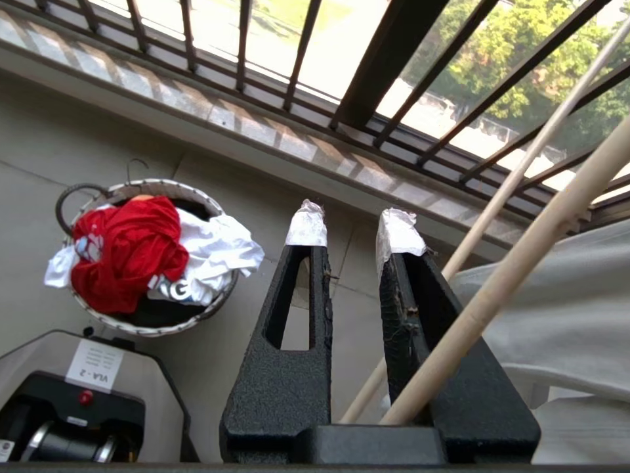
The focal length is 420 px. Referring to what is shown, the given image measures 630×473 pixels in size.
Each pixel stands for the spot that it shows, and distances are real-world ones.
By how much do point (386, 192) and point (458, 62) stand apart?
401 mm

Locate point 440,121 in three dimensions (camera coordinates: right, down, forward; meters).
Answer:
(0.295, -0.270, 1.008)

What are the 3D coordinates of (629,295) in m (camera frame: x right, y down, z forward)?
(0.328, 0.061, 0.442)

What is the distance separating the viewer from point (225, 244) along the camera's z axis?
950 millimetres

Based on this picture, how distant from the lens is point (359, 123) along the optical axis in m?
1.085

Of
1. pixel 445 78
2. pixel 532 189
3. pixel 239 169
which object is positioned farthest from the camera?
pixel 239 169

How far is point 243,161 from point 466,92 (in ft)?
2.141

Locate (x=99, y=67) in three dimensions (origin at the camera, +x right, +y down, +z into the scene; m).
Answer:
(-0.534, -0.420, 1.063)

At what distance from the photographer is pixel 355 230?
4.504ft

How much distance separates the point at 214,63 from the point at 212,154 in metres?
0.316

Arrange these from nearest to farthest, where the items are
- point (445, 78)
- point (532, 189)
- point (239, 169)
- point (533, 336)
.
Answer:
point (533, 336) < point (445, 78) < point (532, 189) < point (239, 169)

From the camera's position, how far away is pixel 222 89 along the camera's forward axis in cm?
106.6

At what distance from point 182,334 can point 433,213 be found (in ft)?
2.569

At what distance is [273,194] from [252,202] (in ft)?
0.235

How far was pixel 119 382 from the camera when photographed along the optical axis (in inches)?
37.69

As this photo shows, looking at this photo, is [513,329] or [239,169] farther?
[239,169]

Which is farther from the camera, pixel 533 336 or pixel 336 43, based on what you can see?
pixel 336 43

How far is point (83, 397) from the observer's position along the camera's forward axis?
0.943 metres

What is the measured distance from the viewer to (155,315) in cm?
94.5

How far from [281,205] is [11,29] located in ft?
2.682

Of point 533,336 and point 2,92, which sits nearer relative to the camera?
point 533,336

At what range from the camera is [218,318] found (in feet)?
4.118

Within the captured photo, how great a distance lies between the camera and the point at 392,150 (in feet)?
3.596
